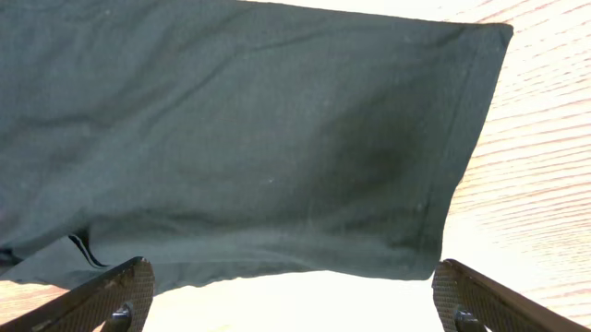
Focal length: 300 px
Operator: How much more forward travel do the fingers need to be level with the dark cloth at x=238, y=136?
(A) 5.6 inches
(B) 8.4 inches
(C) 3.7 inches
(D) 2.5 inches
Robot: B
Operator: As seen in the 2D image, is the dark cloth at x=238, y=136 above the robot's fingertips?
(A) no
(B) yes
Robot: B
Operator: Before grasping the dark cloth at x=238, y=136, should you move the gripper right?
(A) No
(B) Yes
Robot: A
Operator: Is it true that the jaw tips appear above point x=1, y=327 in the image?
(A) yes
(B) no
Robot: A
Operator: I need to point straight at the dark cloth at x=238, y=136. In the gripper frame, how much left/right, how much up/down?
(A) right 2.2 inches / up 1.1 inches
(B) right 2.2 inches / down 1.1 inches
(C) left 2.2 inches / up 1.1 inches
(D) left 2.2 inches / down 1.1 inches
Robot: D
